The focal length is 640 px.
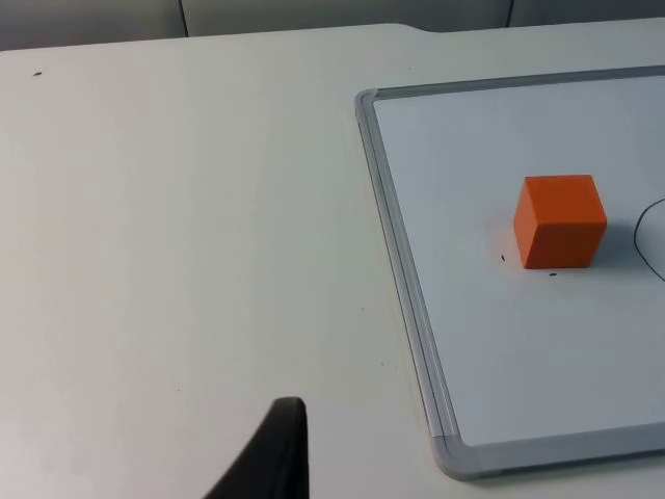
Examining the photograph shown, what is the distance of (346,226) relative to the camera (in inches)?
20.54

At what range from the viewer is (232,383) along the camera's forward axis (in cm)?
42.8

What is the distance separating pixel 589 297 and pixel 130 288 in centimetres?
33.8

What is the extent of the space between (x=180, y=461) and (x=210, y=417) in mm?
32

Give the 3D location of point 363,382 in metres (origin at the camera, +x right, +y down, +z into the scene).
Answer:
(0.018, 0.081, 0.427)

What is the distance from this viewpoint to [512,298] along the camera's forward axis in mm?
463

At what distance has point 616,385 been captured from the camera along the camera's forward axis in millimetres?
418

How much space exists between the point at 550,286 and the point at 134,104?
43.0cm

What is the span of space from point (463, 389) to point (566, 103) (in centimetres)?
33.8

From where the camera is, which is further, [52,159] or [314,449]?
[52,159]

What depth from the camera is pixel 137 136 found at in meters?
0.602

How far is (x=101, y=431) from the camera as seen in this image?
407mm

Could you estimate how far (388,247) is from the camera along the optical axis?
499 millimetres

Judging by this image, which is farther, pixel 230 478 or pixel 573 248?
pixel 573 248

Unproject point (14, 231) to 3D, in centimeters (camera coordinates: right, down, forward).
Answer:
(-26.2, -2.4, 52.3)

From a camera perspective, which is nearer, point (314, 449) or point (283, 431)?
point (283, 431)

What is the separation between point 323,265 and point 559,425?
0.663 feet

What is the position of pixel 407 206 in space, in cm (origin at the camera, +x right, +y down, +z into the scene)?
(6.0, -4.6, 52.8)

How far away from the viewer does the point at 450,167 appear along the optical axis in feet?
1.832

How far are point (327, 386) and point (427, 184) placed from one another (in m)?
0.209

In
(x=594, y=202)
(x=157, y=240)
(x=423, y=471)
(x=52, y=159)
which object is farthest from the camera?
(x=52, y=159)

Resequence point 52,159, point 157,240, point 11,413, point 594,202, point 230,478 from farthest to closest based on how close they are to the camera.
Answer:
1. point 52,159
2. point 157,240
3. point 594,202
4. point 11,413
5. point 230,478

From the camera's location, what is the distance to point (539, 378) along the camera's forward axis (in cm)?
42.2
